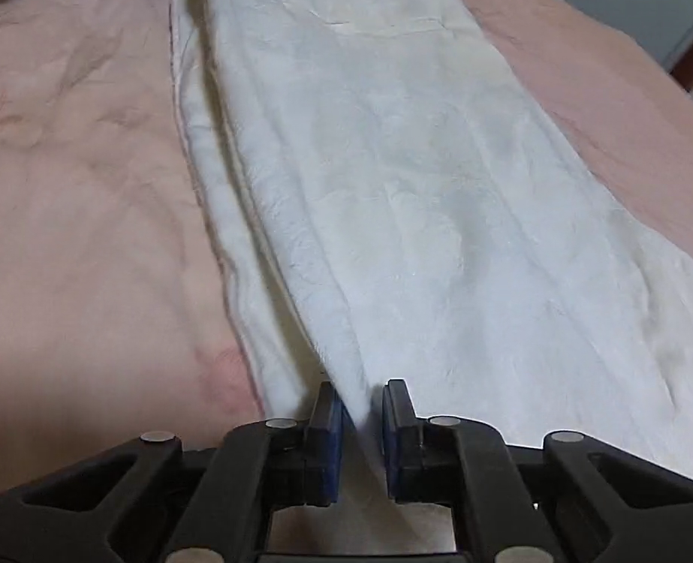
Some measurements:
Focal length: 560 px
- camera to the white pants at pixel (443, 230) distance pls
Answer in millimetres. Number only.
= 196
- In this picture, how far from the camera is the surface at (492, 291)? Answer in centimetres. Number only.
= 18
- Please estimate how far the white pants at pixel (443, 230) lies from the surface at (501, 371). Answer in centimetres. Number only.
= 6
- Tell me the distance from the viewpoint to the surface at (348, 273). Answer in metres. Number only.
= 0.17
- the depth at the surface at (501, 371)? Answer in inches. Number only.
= 7
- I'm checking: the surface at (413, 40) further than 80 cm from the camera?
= no
